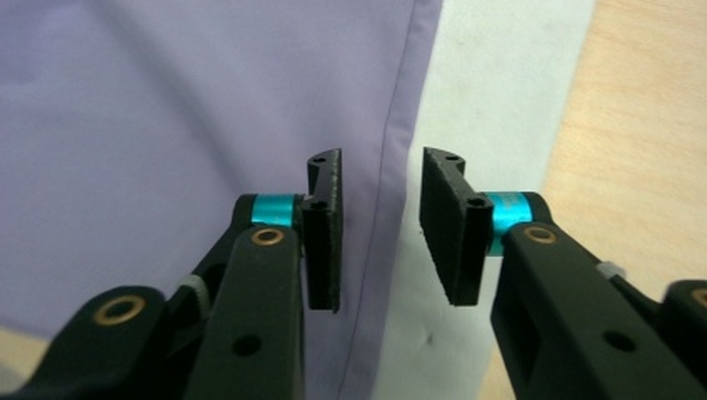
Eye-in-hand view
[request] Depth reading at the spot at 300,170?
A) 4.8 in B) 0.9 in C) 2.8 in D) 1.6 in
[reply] A)
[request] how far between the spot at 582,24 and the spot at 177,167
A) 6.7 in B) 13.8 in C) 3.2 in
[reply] A)
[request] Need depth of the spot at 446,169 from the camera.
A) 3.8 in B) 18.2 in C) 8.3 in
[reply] A)
